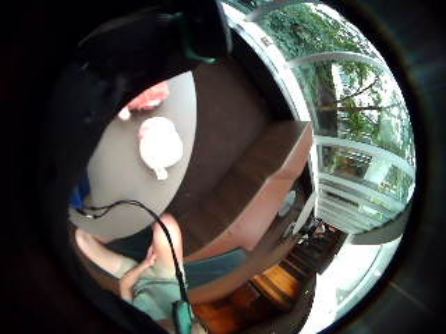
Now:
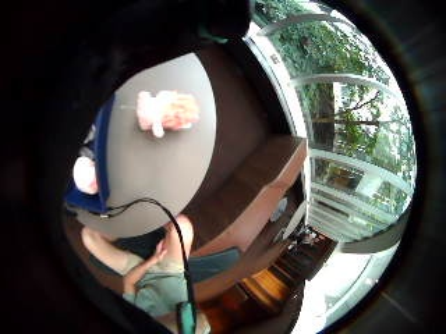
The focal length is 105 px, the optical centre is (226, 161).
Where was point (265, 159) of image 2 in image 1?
[267, 148]
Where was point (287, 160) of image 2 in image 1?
[291, 148]
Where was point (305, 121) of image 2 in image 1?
[308, 109]
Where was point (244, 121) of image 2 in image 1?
[241, 109]
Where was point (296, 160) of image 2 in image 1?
[301, 148]
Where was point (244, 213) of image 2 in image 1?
[247, 209]
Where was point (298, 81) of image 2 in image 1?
[295, 62]
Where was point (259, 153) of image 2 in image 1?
[261, 143]
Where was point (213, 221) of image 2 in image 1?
[214, 220]
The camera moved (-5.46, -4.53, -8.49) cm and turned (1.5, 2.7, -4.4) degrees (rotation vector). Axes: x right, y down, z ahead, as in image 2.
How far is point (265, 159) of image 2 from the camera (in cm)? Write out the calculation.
Same point in image 1: (267, 148)
Lens distortion: small
Without the rotation = (267, 148) rotated by (-1.5, -2.7, 4.4) degrees = (262, 154)
Parallax in y = 154 - 159 = -5 px, too small to triangulate
Depth ~ 97.3 cm
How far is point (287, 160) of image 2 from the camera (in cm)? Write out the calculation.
Same point in image 1: (291, 148)
Lens distortion: too large to triangulate
Depth ~ 81.6 cm
